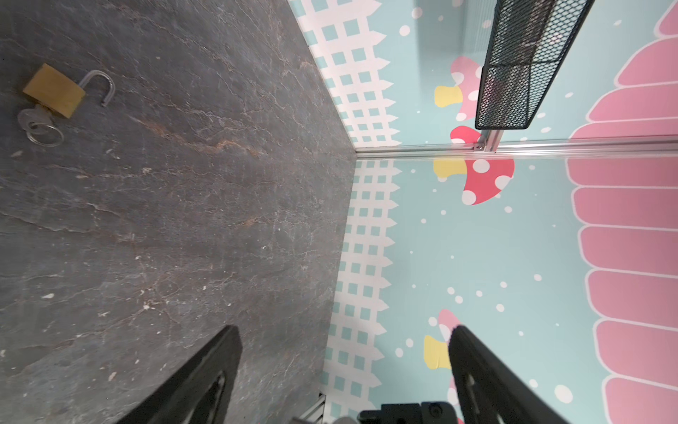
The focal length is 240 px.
Which of the two, the dark table at (205, 206) or the spot at pixel (166, 235), is further from the camera?
=> The dark table at (205, 206).
Give me the direct distance from the dark table at (205, 206) to the spot at pixel (451, 270). Measure in inches.
=> Around 25.1 inches.
Next, the distance between the spot at pixel (468, 264) and the spot at pixel (488, 282). Measure in inches.
=> Around 2.4 inches.
Determine whether the spot at pixel (455, 206) or the spot at pixel (488, 282) is closer to the camera.
=> The spot at pixel (488, 282).
Find the distance between the spot at pixel (305, 266) and the spot at pixel (455, 206). Measure in inches.
=> Around 19.4 inches.
So how far away from us is the spot at pixel (305, 266) in this picture in inches?
=> Around 21.0 inches.
